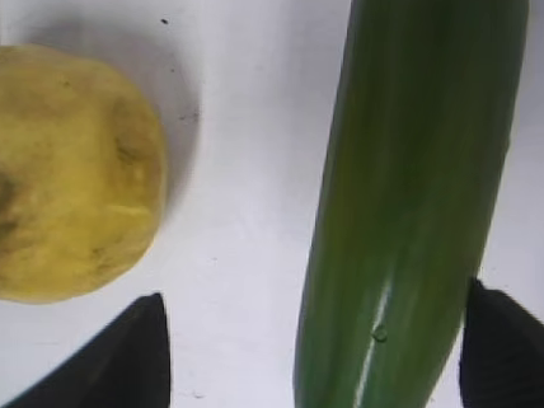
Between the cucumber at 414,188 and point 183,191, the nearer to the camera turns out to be the cucumber at 414,188.
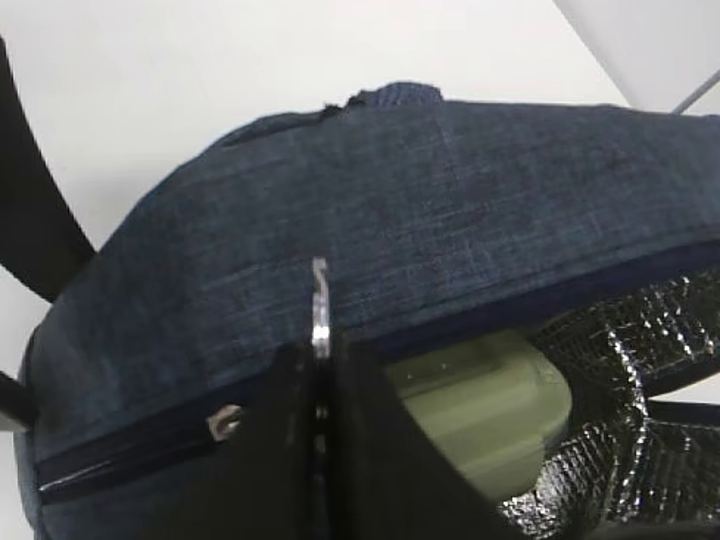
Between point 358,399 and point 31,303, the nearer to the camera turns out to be point 358,399.
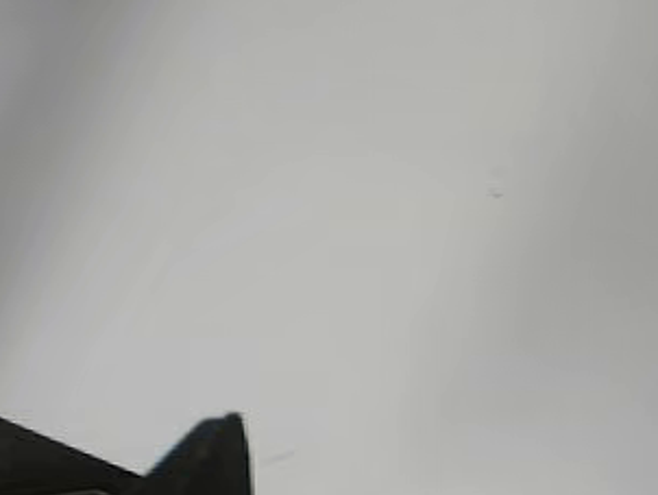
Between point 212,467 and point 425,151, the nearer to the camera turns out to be point 212,467.
